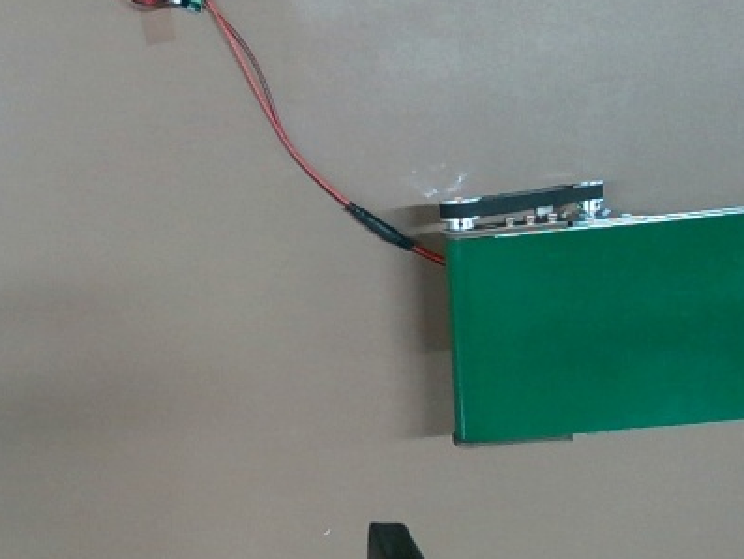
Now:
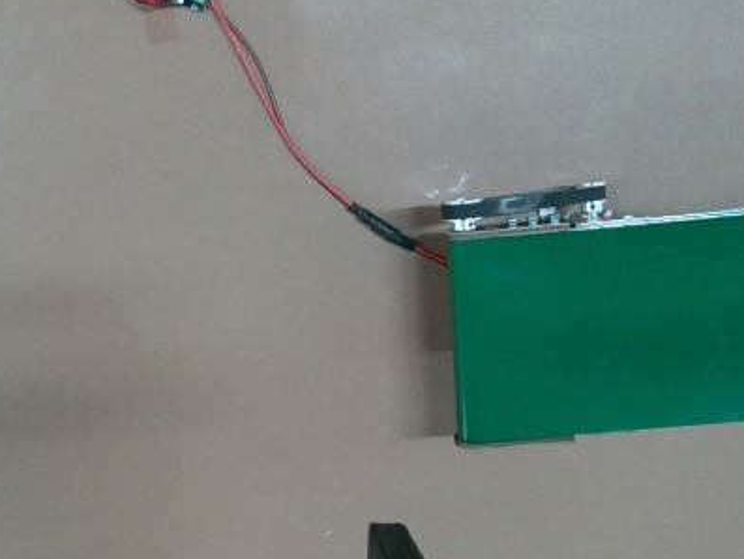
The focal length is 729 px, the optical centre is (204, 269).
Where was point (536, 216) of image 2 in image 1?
[534, 215]
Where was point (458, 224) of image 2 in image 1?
[455, 223]
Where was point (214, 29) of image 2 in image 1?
[211, 29]
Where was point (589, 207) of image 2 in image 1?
[586, 206]
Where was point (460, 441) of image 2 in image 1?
[458, 441]
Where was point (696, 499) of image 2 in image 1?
[695, 498]
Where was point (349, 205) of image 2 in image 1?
[347, 205]
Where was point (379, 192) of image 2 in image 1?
[377, 191]
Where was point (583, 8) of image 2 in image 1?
[580, 7]
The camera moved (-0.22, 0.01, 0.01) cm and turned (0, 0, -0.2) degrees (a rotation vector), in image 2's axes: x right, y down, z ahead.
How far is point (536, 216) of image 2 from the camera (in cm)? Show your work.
Same point in image 1: (534, 215)
Lens distortion: small
With the camera's turn undone = (534, 215) rotated by (0, 0, 0.2) degrees = (534, 216)
Shift in x = 534 - 536 = -2 px, too small to triangulate
Estimated depth ~ 50.5 cm
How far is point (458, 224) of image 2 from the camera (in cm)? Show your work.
Same point in image 1: (455, 223)
Lens distortion: small
With the camera's turn undone = (455, 223) rotated by (0, 0, 0.2) degrees = (455, 224)
Shift in x = 455 - 458 = -3 px, too small to triangulate
Estimated depth ~ 50.0 cm
